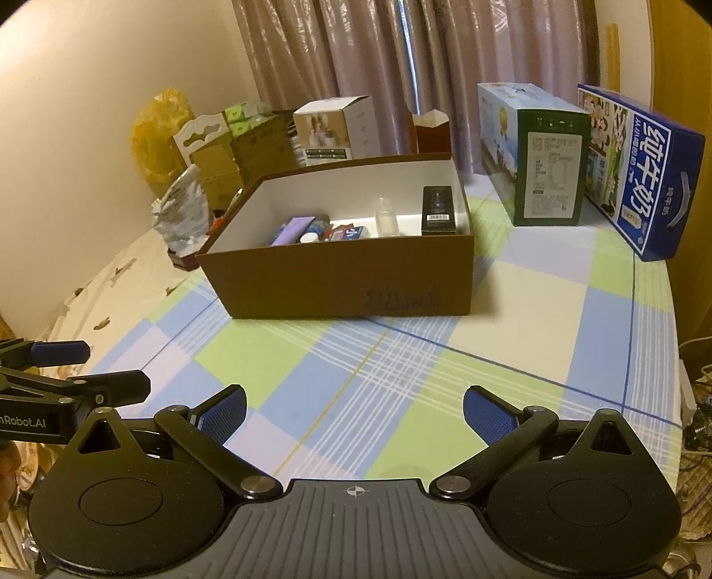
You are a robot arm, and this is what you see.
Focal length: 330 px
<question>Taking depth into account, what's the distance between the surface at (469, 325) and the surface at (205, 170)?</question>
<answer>I'd say 1.272 m.</answer>
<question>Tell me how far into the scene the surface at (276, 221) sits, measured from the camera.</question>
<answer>That's 0.612 m.</answer>
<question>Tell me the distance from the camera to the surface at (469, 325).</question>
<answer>0.383 m.</answer>
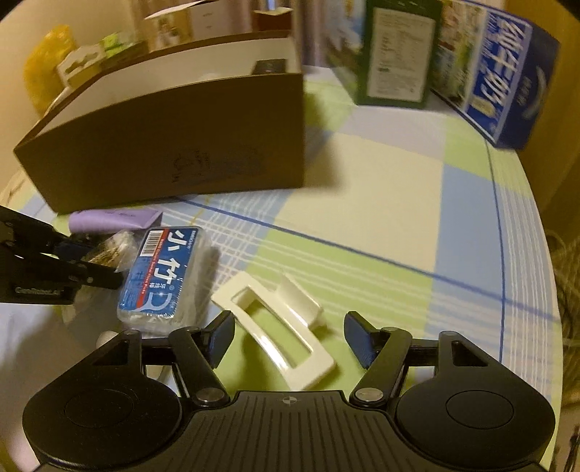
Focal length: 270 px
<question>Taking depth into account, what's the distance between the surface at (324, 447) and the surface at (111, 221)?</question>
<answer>I'd say 0.271 m.</answer>
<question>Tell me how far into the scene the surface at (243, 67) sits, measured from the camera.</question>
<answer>That's 0.350 m.</answer>
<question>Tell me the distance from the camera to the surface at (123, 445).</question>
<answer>0.035 m.</answer>
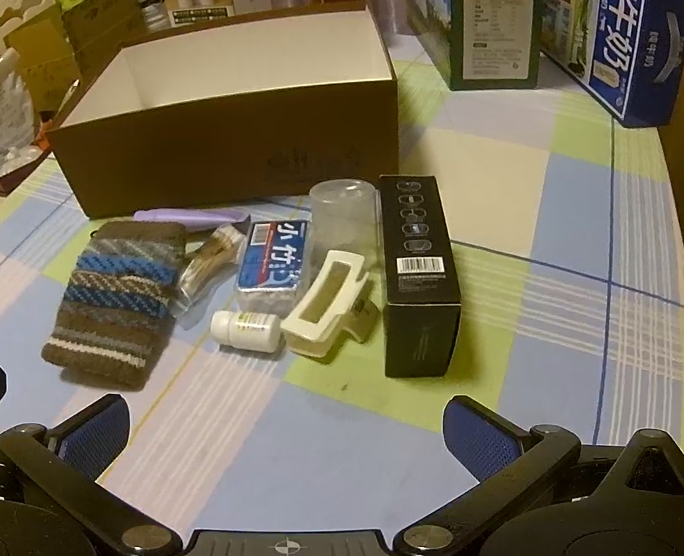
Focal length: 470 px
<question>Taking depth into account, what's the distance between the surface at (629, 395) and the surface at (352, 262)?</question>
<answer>I'd say 0.236 m.</answer>
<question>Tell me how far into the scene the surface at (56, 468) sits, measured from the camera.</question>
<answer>That's 0.067 m.</answer>
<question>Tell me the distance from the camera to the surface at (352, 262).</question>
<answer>0.369 m.</answer>
